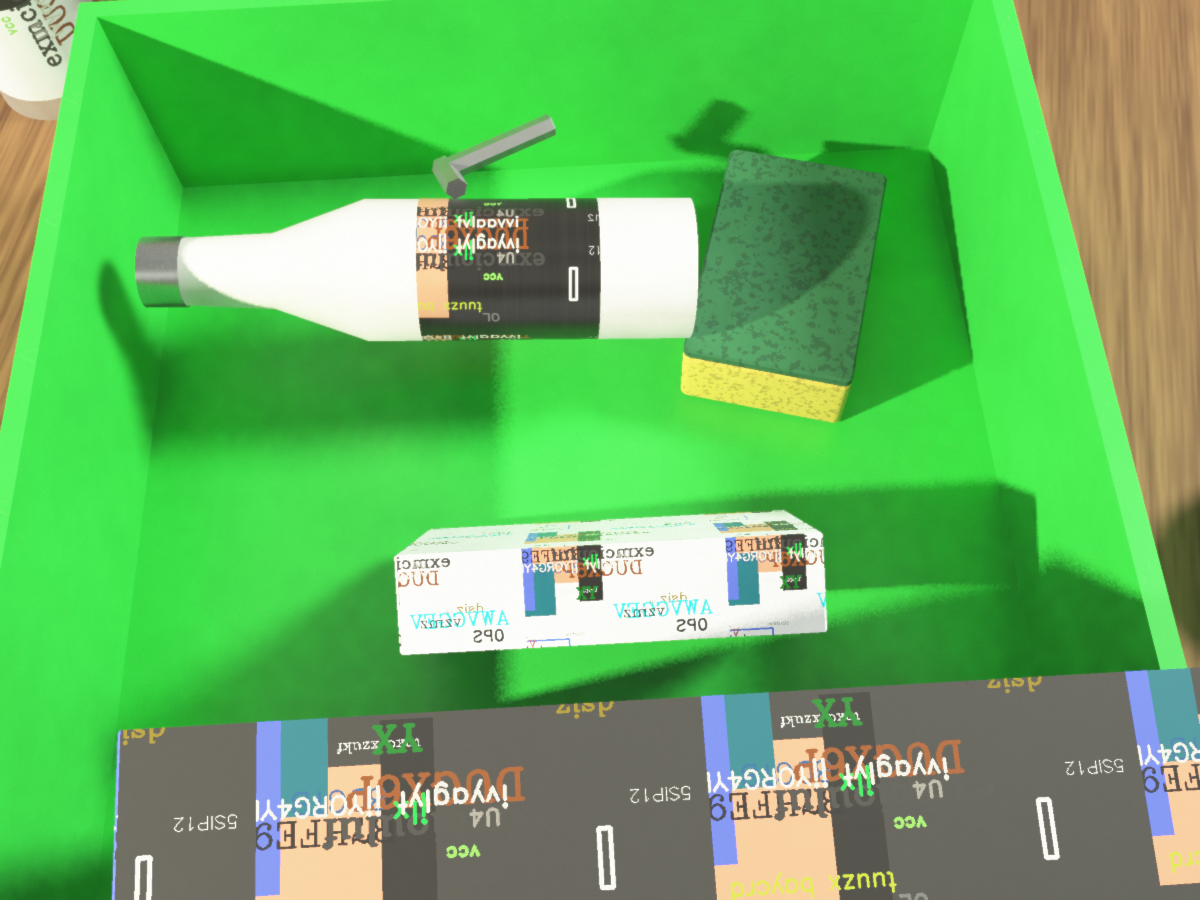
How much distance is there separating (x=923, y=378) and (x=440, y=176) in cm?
23.9

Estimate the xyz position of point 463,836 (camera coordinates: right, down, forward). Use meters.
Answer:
(-0.033, 0.095, 0.312)

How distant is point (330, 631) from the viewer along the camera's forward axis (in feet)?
1.789

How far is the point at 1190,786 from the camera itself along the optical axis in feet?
1.065

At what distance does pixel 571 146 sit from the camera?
25.19 inches

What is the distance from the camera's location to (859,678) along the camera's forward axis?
53.0 centimetres

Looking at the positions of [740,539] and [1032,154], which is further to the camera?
[1032,154]

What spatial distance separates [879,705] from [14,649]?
29.9 cm

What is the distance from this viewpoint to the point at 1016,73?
52.2 cm

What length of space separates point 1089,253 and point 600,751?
425 millimetres

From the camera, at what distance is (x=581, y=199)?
1.765 ft

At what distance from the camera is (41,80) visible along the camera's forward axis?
0.654 metres

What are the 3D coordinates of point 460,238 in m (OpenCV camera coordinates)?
(-0.057, -0.086, 0.518)

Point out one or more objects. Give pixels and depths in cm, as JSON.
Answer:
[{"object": "sponge", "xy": [784, 286], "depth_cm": 56.9}, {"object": "box", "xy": [610, 582], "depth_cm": 45.6}]

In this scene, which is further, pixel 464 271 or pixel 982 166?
pixel 982 166

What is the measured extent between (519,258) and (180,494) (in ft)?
0.636

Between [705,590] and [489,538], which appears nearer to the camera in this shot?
[705,590]

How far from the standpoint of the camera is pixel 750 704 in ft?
1.063
